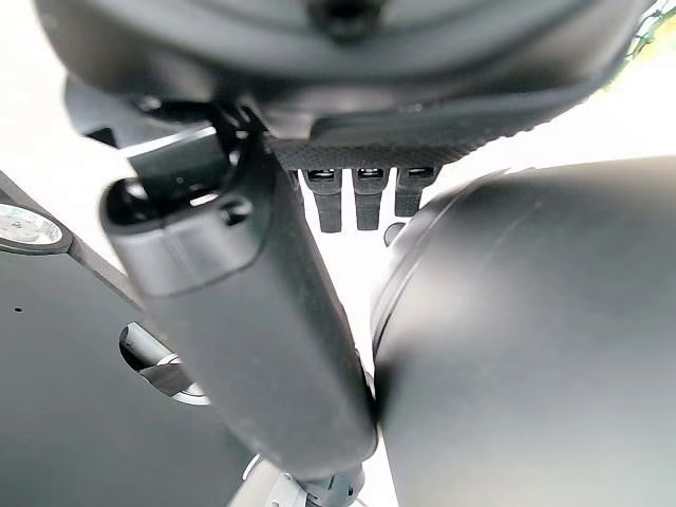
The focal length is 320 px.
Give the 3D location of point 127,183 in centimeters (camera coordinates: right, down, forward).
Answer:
(-3.9, -1.5, 6.0)

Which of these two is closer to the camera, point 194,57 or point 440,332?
point 194,57

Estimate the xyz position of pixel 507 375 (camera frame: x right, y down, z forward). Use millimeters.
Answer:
(33, 22, 61)

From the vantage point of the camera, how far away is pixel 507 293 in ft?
0.22

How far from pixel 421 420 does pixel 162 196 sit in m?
0.08

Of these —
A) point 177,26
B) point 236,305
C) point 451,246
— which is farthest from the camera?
point 451,246

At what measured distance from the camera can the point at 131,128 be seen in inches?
2.11

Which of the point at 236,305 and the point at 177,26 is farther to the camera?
the point at 236,305

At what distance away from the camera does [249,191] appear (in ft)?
0.19

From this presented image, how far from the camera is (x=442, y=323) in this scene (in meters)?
0.09

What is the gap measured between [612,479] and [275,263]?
64mm

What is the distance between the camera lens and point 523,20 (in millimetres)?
40

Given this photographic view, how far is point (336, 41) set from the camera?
1.61 inches

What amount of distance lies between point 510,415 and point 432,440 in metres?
0.02

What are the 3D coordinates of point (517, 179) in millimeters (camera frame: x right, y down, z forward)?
(47, -22, 83)

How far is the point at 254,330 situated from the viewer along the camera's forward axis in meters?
0.07

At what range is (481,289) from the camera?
7.5 cm

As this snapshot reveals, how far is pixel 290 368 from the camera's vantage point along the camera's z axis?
8.2 cm

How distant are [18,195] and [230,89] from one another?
92.3cm

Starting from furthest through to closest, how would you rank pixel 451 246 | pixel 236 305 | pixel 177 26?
1. pixel 451 246
2. pixel 236 305
3. pixel 177 26

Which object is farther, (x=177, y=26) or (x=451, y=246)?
(x=451, y=246)

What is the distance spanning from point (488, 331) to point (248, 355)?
55 mm

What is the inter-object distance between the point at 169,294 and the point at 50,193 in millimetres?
837
